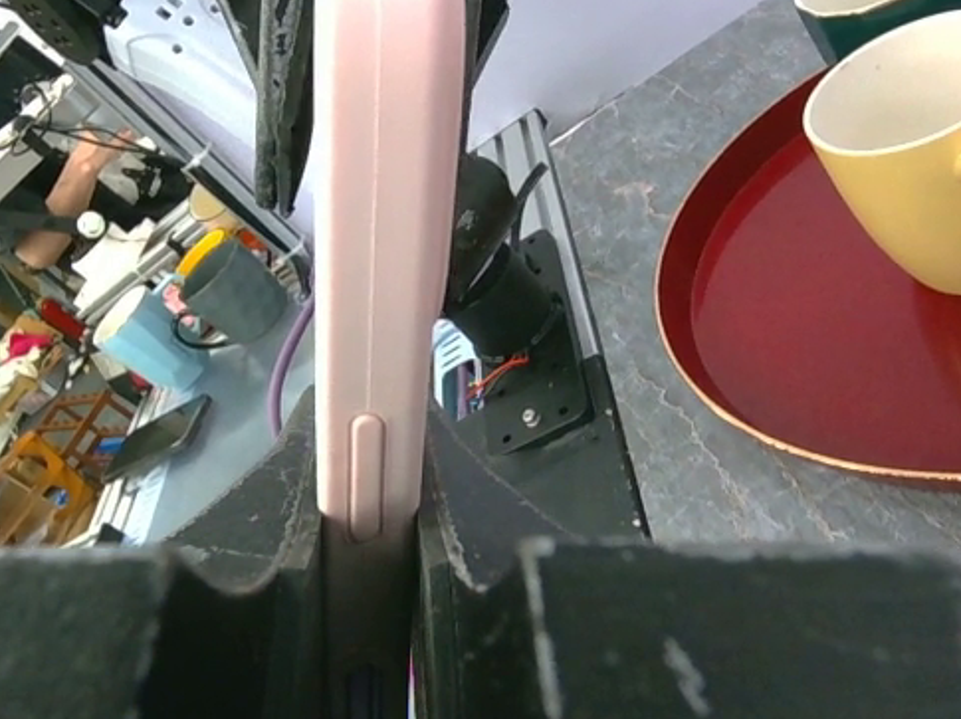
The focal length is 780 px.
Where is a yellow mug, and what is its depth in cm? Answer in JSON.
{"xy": [916, 117], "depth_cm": 32.8}
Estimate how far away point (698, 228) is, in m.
0.473
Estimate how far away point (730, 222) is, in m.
0.475
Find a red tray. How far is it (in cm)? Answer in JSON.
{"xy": [858, 369], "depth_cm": 35.6}
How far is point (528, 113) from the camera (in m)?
0.771
